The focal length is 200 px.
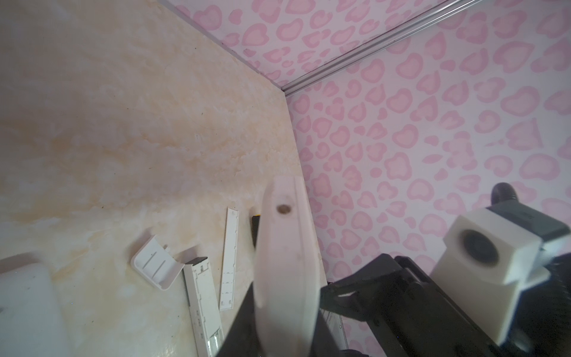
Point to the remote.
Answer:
(285, 262)

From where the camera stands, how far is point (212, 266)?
31.0 cm

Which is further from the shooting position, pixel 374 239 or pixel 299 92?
pixel 299 92

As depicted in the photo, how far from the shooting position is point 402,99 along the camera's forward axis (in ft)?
2.123

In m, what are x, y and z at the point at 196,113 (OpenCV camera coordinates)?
(-0.142, -0.106, 0.350)

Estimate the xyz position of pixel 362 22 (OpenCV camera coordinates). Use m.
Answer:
(0.237, -0.409, 0.558)

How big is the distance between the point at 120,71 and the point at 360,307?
0.372 m

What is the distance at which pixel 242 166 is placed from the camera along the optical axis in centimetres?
43.3

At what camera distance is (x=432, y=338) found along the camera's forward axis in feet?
0.492

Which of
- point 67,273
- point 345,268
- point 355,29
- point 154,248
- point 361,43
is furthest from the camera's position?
point 345,268

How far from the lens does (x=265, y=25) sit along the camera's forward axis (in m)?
0.483

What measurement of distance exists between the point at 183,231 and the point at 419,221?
2.310 feet

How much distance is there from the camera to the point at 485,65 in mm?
552

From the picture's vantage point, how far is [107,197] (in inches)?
8.40

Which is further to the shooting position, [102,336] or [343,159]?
[343,159]

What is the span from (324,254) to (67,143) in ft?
2.555

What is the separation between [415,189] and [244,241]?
58.2 cm

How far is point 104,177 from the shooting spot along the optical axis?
21.5cm
